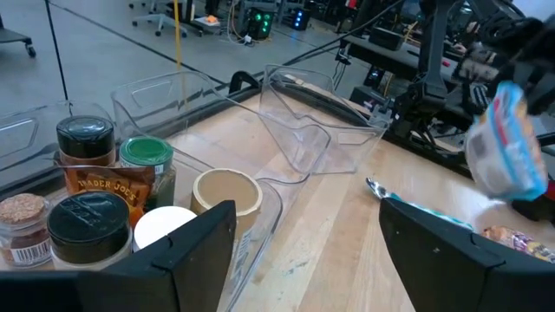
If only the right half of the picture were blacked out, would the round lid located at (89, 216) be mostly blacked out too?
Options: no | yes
no
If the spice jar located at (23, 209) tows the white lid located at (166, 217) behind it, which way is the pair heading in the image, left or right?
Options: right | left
left
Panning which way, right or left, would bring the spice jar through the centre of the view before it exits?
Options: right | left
left
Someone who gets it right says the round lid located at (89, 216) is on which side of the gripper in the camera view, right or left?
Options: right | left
left
